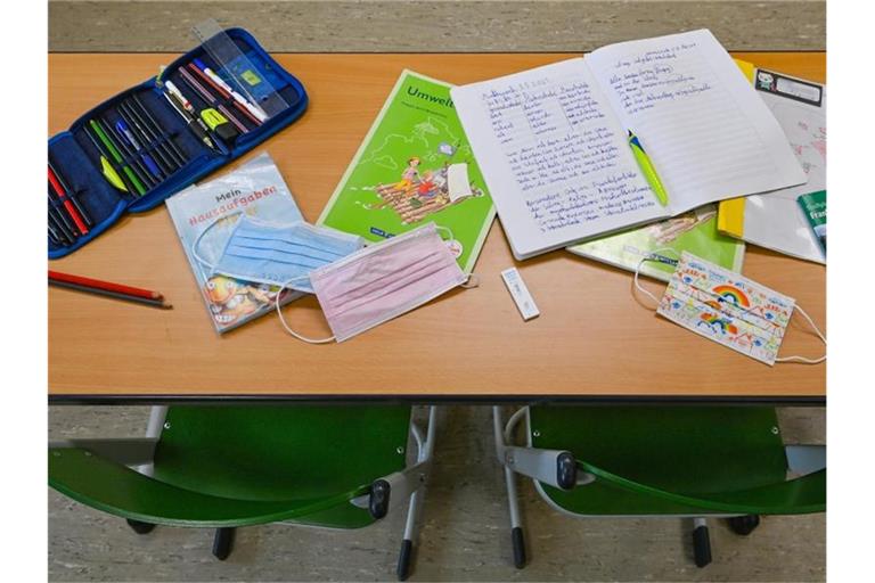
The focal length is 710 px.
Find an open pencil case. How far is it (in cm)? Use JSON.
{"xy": [166, 136], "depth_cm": 97.8}
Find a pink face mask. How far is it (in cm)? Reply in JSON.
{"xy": [382, 281], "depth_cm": 89.1}
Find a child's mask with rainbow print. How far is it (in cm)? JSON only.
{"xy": [728, 309], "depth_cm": 87.5}
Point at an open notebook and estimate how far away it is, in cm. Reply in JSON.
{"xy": [591, 153], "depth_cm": 96.5}
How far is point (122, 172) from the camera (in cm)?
95.2
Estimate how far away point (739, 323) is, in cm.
86.7
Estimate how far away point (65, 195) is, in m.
0.941
